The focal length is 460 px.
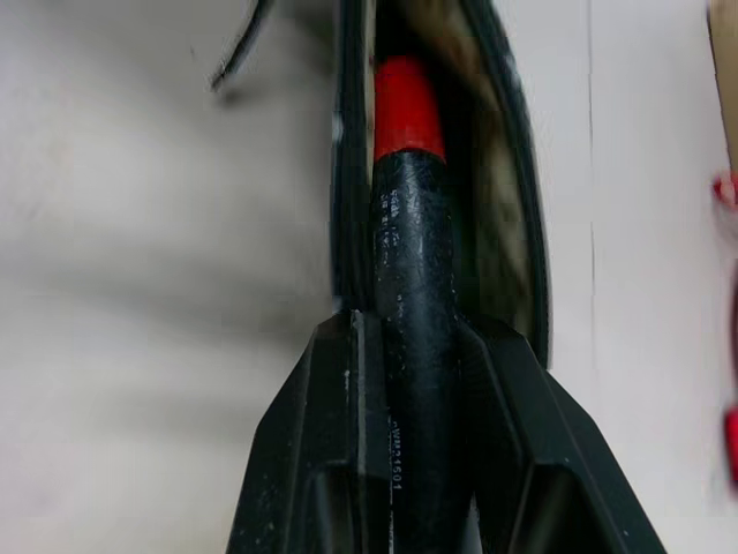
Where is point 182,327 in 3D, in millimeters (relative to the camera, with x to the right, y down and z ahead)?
(-53, 15, 134)

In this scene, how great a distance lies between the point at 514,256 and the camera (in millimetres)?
99

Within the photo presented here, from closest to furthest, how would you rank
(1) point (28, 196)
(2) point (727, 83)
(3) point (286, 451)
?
(3) point (286, 451) → (1) point (28, 196) → (2) point (727, 83)

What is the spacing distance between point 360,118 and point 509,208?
0.039 m

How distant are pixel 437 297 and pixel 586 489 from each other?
0.134 ft

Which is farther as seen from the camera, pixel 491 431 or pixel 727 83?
pixel 727 83

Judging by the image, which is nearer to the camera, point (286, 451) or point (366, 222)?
point (286, 451)

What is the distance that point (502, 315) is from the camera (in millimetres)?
102

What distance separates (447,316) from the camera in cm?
8.7

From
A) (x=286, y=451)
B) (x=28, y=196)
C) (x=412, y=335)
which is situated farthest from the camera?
(x=28, y=196)

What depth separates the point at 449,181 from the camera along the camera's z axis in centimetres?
10.5

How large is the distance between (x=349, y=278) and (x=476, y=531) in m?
0.053

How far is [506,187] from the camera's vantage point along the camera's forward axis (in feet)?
0.341

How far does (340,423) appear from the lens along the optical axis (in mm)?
61

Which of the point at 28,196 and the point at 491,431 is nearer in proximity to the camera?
the point at 491,431

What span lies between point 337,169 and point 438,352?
0.046m

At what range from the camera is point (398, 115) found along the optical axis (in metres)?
0.101

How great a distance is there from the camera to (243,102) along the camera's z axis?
15.1 centimetres

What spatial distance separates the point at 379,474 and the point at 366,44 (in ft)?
0.289

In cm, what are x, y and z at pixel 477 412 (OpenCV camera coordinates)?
(1.9, 2.2, 7.3)

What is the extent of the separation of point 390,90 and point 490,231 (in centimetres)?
4.0

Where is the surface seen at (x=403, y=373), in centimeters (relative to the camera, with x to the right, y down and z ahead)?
(0.7, 1.7, 8.2)

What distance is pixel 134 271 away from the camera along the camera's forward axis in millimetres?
130
